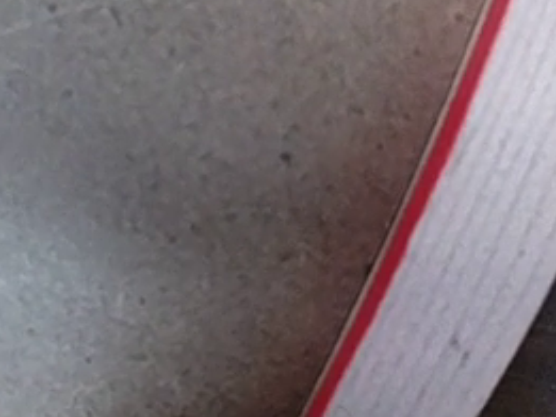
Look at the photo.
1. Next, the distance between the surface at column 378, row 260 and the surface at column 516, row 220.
0.019 m
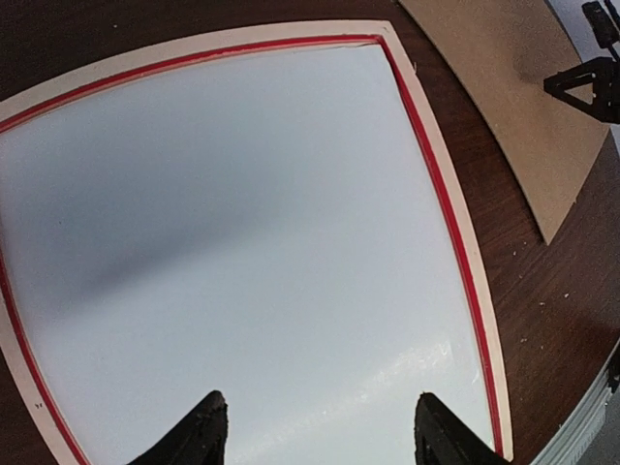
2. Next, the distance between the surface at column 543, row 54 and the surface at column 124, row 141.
0.530 m
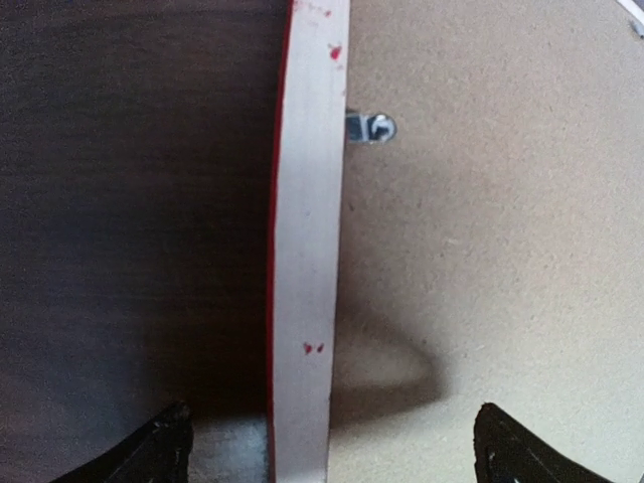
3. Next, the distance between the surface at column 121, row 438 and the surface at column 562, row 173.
0.198 m
